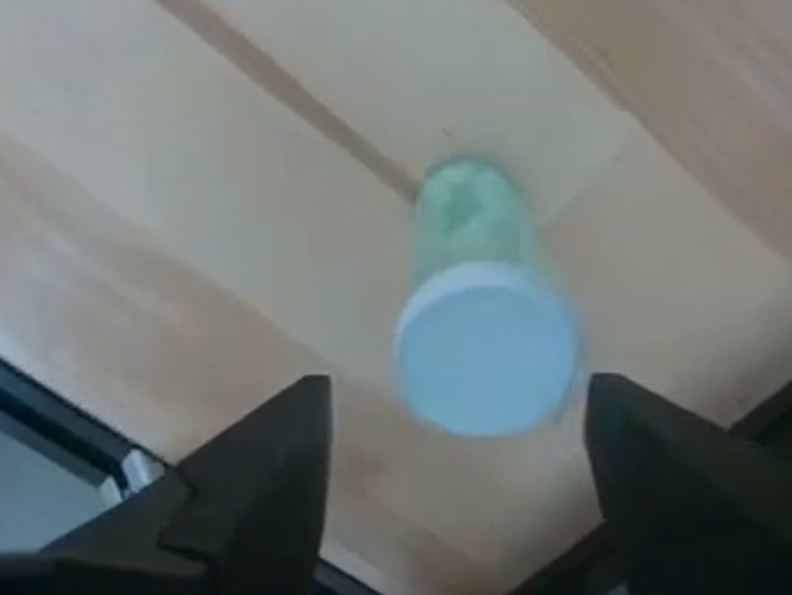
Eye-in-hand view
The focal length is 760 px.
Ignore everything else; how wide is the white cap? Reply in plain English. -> I'd estimate 0.9 in.
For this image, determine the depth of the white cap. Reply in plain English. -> Roughly 3.8 in.
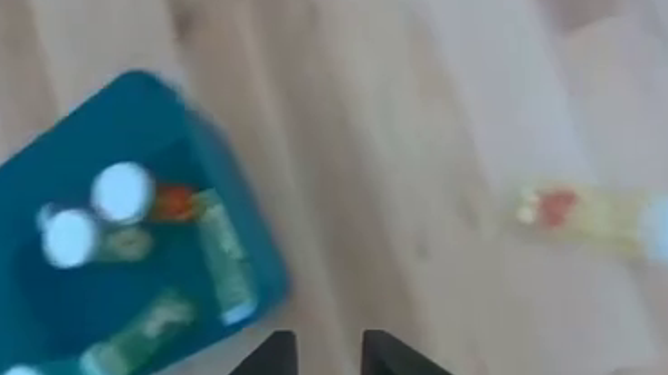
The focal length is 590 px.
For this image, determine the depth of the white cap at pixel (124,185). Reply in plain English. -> Roughly 10.2 in.
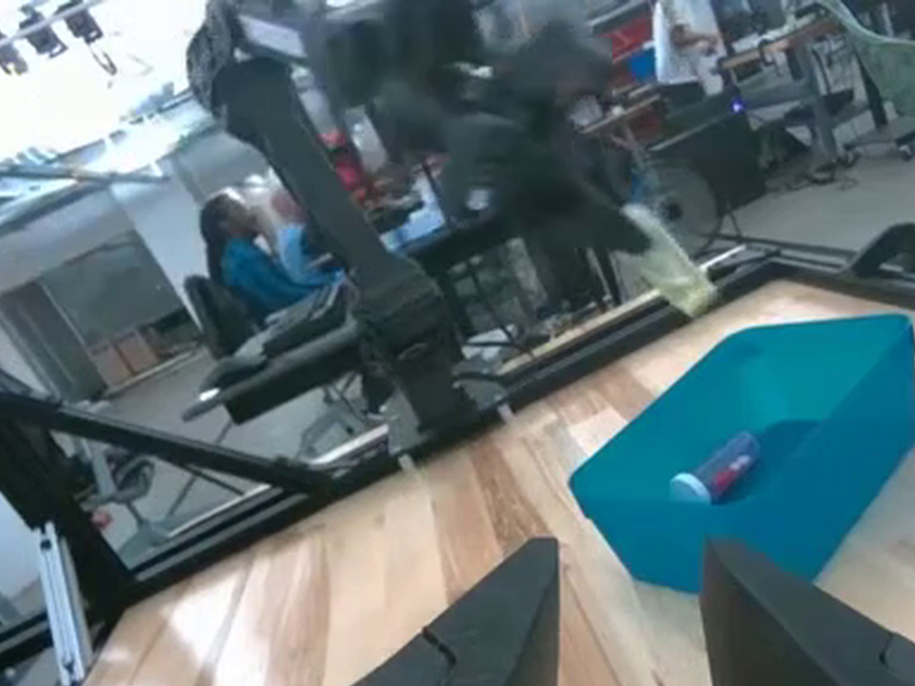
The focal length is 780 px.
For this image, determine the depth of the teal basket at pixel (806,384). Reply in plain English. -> Roughly 19.1 in.
